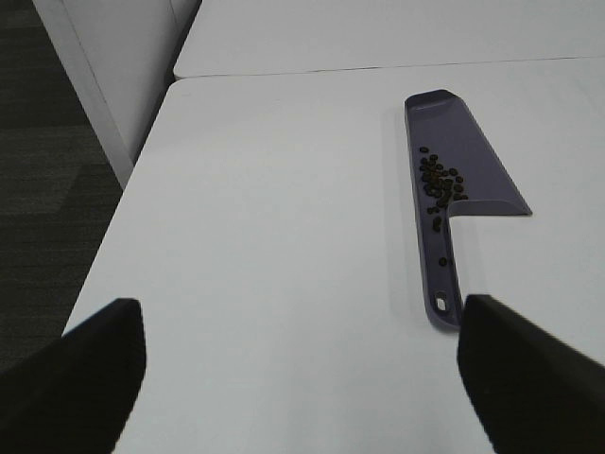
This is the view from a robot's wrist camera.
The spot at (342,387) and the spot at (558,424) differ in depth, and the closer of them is the spot at (558,424).
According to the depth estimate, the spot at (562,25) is 0.78 metres from the camera.
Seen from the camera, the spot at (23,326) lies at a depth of 1.26 metres.
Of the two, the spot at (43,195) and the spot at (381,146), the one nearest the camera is the spot at (381,146).
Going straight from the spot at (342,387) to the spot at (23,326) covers 1.19 metres.
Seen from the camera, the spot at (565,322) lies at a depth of 0.40 metres.
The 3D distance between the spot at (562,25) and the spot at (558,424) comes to 0.87 metres.
